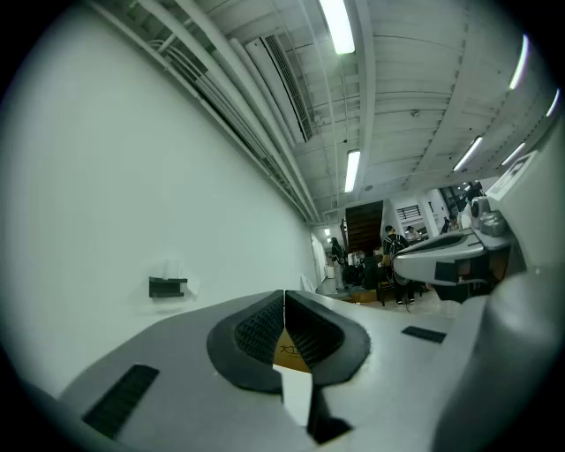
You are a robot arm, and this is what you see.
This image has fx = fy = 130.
Tell me how far into the scene pixel (359, 127) sits, measured from the camera. Give it in centimeters. Reply in plain English.
=> Approximately 161 cm.
Does pixel (228, 188) lie beyond 90 cm of the camera?
=> yes
Work out how far pixel (168, 294) is from the camera's viewpoint. Give it in centimeters. Reply in plain English.
=> The camera is 46 cm from pixel (168, 294).
depth from camera for pixel (297, 124)
Give it in centimeters. Reply in plain English.
=> About 138 cm from the camera.
Give me the depth of pixel (259, 153). Give it in centimeters. Reply in plain English.
=> I'd say 171 cm.
What's the distance to pixel (301, 184) from the camera position (centimeters)? Reply in plain English.
=> Somewhere near 234 cm.
What distance separates pixel (220, 252) from the camera (centimeters)? Reply in plain English.
=> Depth: 94 cm.
